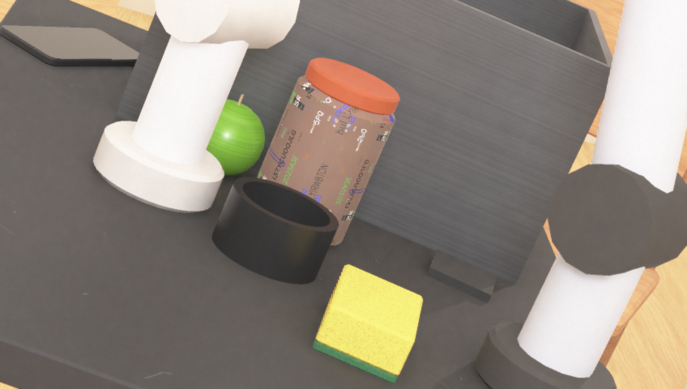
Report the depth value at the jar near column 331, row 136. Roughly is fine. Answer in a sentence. The jar near column 331, row 136 sits about 5 feet away.
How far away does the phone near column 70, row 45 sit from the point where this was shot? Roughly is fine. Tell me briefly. Around 6 feet.
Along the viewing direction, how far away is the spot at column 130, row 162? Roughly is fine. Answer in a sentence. The spot at column 130, row 162 sits about 5 feet away.
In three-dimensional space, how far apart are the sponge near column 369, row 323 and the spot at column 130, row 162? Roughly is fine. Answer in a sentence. They're about 1 foot apart.
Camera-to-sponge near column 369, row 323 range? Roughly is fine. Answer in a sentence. It's 4 feet away.
